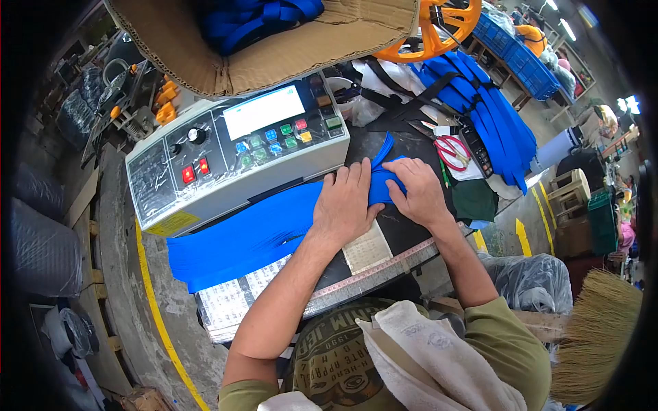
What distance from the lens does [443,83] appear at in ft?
1.447

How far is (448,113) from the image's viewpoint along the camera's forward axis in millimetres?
448

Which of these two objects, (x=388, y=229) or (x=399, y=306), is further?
(x=388, y=229)

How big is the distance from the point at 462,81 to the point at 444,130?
17.4 centimetres

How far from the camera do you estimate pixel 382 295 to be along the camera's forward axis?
1.602ft

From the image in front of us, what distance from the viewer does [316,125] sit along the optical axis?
298 mm

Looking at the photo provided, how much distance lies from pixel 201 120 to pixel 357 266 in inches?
14.73

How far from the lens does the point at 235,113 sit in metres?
0.273

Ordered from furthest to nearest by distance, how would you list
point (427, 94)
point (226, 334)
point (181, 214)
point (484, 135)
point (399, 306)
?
point (427, 94) → point (484, 135) → point (226, 334) → point (181, 214) → point (399, 306)

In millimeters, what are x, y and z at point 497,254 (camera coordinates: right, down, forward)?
(1109, 267, 1067)

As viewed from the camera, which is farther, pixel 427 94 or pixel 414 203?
pixel 427 94

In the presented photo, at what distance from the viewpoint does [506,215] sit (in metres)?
1.104

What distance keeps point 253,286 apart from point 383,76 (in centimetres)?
61.4

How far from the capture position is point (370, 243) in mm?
397

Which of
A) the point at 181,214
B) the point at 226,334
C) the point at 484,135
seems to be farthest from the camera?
the point at 484,135

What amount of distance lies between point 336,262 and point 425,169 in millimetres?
247

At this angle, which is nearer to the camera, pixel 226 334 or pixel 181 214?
pixel 181 214

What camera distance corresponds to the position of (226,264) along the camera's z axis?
1.123 ft

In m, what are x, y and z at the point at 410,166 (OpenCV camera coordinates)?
(0.146, -0.089, 0.367)

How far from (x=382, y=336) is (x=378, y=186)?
0.901 feet

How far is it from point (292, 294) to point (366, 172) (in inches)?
10.04

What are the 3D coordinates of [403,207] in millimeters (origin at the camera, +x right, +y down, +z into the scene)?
(132, -13, 377)

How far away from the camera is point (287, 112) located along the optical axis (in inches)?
11.33
